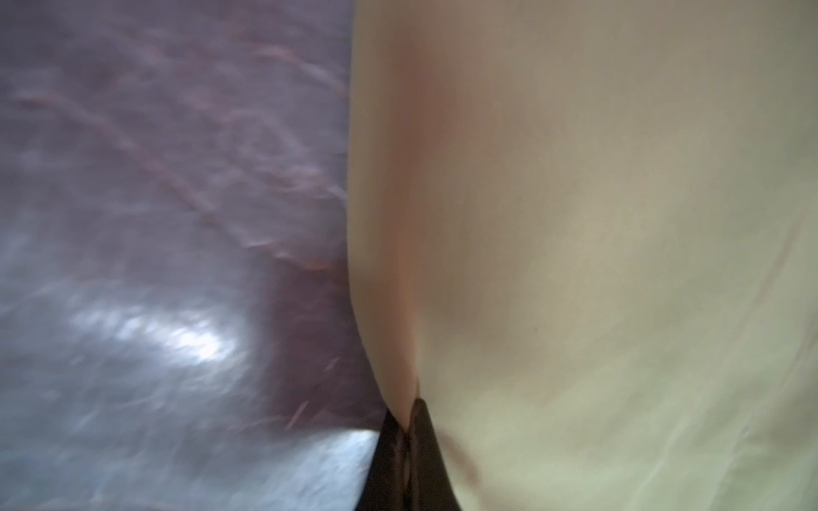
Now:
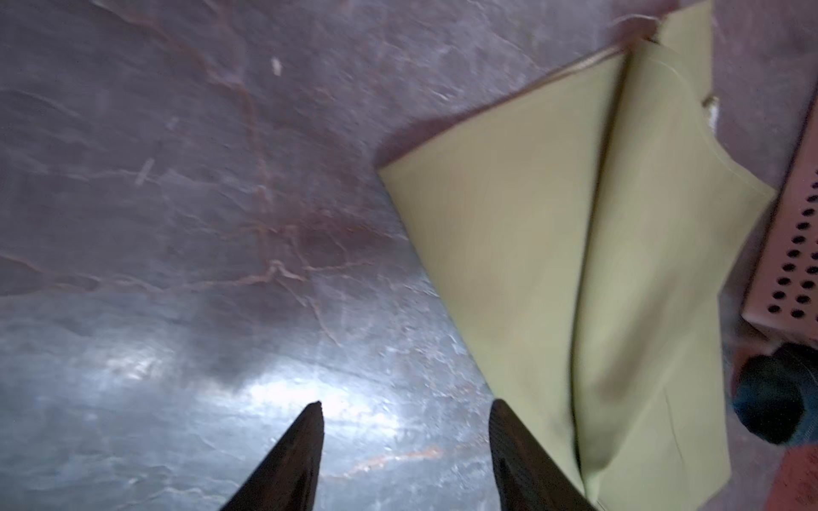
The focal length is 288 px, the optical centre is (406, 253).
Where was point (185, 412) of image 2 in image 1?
out of view
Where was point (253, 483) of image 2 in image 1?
on the gripper
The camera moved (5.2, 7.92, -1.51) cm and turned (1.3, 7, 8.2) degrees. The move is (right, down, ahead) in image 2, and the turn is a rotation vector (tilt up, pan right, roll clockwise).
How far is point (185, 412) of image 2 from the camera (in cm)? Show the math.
Same point in image 1: out of view, so can't triangulate
Depth ≈ 11.2 cm
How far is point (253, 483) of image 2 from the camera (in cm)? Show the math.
Same point in image 1: it moves with the camera, so can't triangulate
Depth ≈ 6.3 cm
